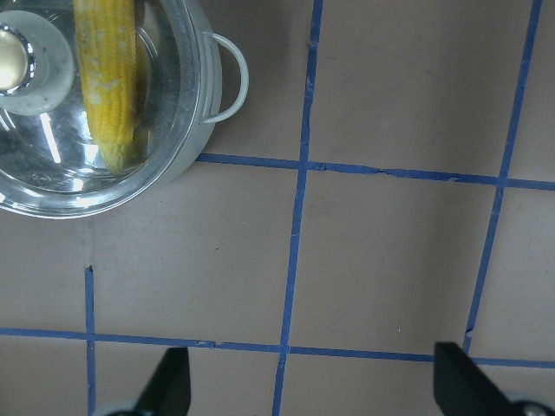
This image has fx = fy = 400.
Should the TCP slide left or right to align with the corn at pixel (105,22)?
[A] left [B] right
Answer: A
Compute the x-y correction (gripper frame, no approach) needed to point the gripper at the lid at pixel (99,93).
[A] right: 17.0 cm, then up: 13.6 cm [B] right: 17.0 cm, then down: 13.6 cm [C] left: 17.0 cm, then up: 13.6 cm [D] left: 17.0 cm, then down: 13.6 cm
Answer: C
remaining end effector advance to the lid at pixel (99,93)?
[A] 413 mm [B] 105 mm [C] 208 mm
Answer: C
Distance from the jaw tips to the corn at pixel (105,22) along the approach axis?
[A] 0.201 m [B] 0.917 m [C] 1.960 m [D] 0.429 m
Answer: A
